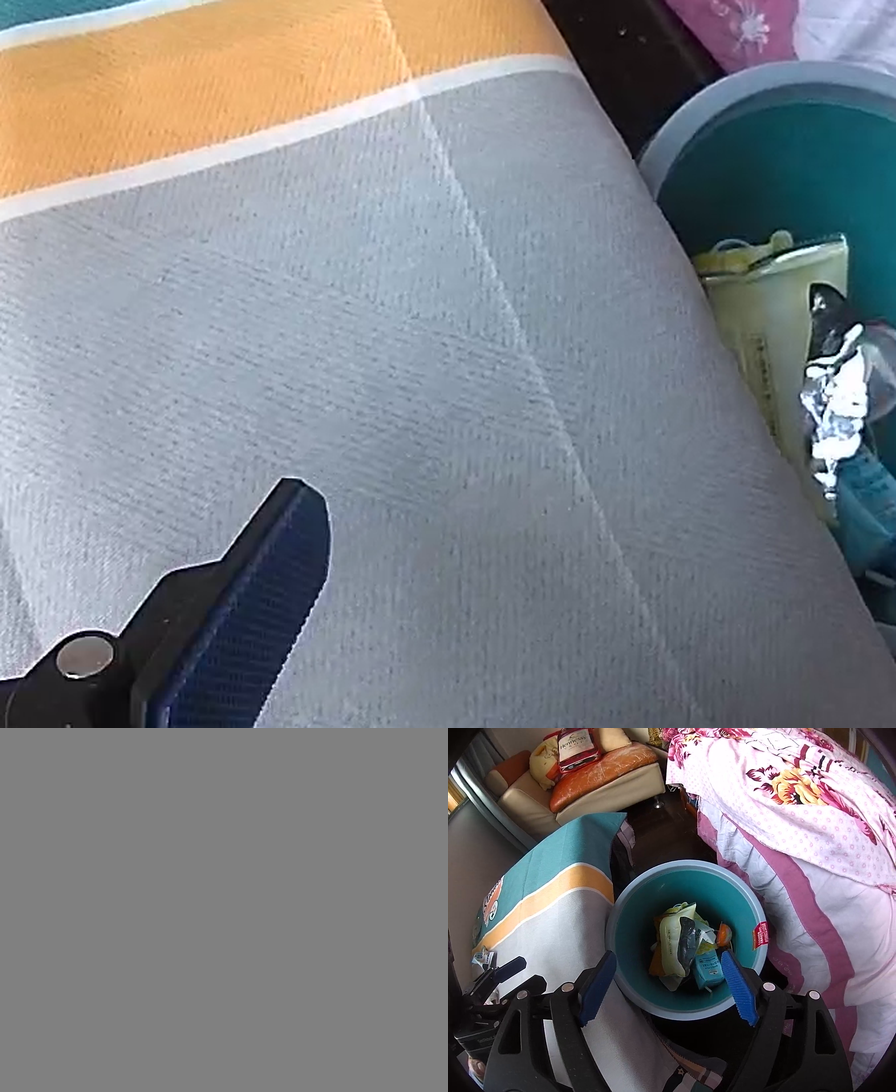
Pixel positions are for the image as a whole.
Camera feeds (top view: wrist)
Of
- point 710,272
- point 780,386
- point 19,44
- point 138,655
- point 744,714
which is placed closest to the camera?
point 138,655

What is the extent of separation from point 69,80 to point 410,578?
14.0cm

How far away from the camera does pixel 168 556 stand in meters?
0.150

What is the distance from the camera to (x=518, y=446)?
166mm

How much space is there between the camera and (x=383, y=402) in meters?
0.165

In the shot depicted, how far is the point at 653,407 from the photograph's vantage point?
0.171m

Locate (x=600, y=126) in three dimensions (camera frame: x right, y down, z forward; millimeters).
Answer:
(38, -60, 198)

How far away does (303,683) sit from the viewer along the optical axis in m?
0.145

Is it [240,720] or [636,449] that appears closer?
[240,720]

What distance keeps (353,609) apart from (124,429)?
0.057m

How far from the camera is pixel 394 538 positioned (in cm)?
15.6

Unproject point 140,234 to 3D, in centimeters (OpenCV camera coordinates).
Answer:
(-6.8, -2.6, 16.9)

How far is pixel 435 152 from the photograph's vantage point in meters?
0.184

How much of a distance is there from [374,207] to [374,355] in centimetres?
3.4

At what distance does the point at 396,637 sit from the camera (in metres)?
0.150

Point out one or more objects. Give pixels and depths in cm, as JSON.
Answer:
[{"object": "worktop", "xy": [168, 281], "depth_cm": 16.6}]

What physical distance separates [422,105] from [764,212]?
0.221 meters

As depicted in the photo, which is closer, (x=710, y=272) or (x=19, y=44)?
(x=19, y=44)
